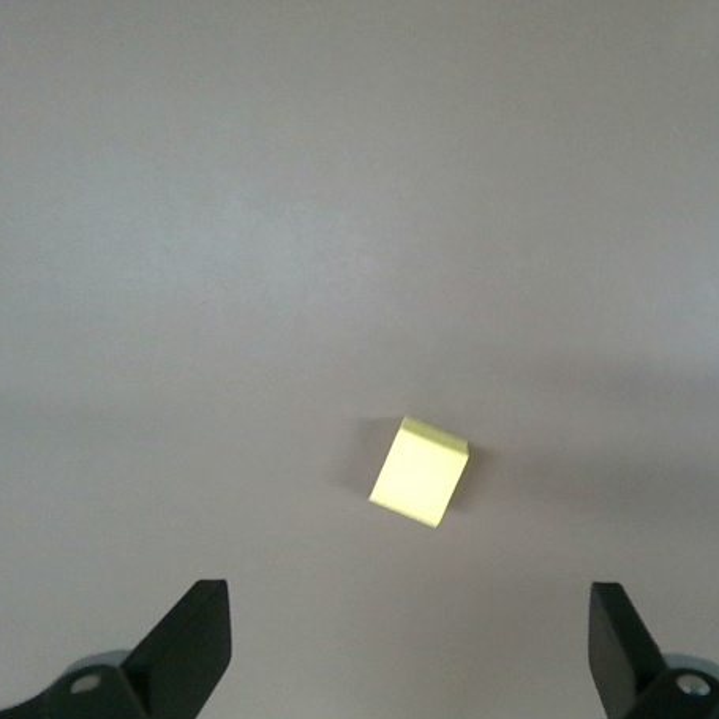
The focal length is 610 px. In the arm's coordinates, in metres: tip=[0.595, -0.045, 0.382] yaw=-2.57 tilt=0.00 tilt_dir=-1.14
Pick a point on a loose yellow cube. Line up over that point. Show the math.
Loose yellow cube: pixel (419, 470)
Spot straight below the gripper: (436, 418)
Offset right in the picture ≈ -0.013 m
Offset up in the picture ≈ -0.033 m
Picture right, in the arm's axes = (cos(yaw), sin(yaw)) = (cos(-2.57), sin(-2.57)) = (-0.841, -0.541)
Picture up, in the arm's axes = (-sin(yaw), cos(yaw)) = (0.541, -0.841)
Move = offset right × picture right + offset up × picture up = -0.013 × (-0.841, -0.541) + (-0.033) × (0.541, -0.841) = (-0.007, 0.035) m
Target = tip + move = (0.595, -0.045) + (-0.007, 0.035) = (0.588, -0.010) m
Distance to move = √((-0.007)² + 0.035²) = 0.036 m
Lined up before moving (within 0.02 m)? 0.036 ≥ 0.02, so no
